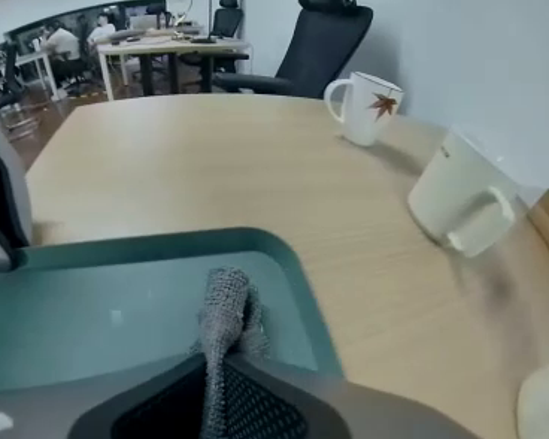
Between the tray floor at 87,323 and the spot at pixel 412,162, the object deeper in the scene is the spot at pixel 412,162.
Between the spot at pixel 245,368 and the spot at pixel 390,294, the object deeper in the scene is the spot at pixel 390,294.
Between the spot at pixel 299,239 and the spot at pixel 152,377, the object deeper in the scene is the spot at pixel 299,239.
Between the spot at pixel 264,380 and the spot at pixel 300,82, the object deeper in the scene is the spot at pixel 300,82.
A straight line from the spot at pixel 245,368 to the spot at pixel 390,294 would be 13.3 centimetres long.
